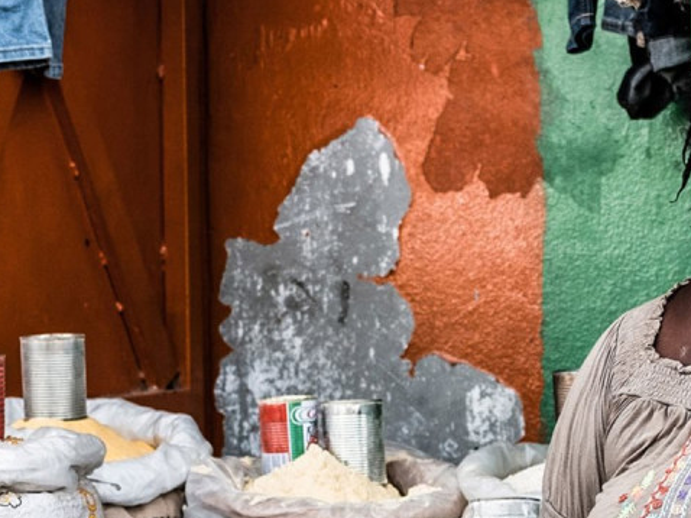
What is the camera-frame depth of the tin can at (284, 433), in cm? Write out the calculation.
Edge pixels: (268, 397), (268, 473)
Physical size parallel to the image plane ~ 15.9 cm
Apparent size = 473 - 397 = 76 px
Focal length ~ 1620 px
Distance = focal length * physical size / apparent size = 1620 * 15.9 / 76 = 338.9 cm
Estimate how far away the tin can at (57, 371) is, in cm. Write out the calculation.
Edge pixels: (53, 333), (53, 420)
Physical size parallel to the image plane ~ 17.6 cm
Apparent size = 420 - 333 = 87 px
Distance = focal length * physical size / apparent size = 1620 * 17.6 / 87 = 327.7 cm
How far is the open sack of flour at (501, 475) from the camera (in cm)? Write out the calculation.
Edge pixels: (455, 473), (542, 469)
Physical size parallel to the image plane ~ 18.5 cm
Apparent size = sqrt((542 - 455)**2 + (473 - 469)**2) = 87 px
Distance = focal length * physical size / apparent size = 1620 * 18.5 / 87 = 344.5 cm
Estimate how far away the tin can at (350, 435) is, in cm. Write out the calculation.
Edge pixels: (375, 399), (375, 482)
Physical size parallel to the image plane ~ 17.4 cm
Apparent size = 482 - 399 = 83 px
Distance = focal length * physical size / apparent size = 1620 * 17.4 / 83 = 339.6 cm
